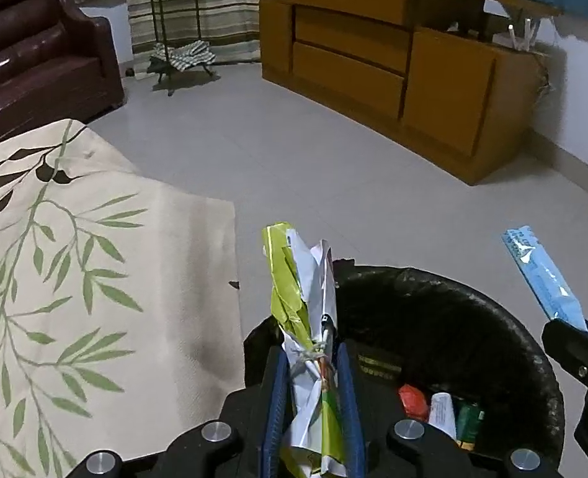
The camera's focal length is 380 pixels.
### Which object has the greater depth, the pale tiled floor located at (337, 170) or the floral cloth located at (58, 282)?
pale tiled floor

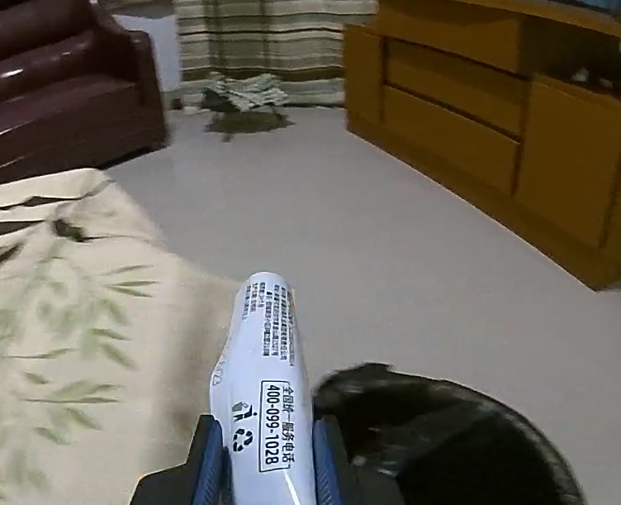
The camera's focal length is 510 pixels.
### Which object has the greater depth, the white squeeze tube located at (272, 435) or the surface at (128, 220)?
surface at (128, 220)

